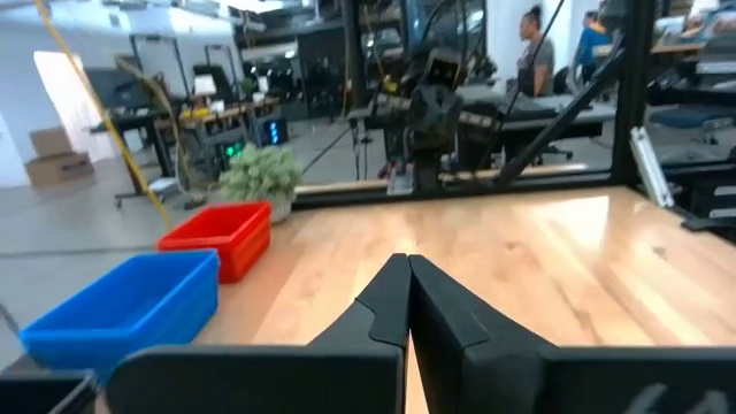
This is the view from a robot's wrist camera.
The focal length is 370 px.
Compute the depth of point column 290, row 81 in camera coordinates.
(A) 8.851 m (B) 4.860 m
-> B
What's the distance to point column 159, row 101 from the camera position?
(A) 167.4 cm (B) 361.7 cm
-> B
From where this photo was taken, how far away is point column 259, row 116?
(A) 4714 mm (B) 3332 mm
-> A
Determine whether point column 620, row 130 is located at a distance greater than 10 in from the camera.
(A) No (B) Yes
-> B
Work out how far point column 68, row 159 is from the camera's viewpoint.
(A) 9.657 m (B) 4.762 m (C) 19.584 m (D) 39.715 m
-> B
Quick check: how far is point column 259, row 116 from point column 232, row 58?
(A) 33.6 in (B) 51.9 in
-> A
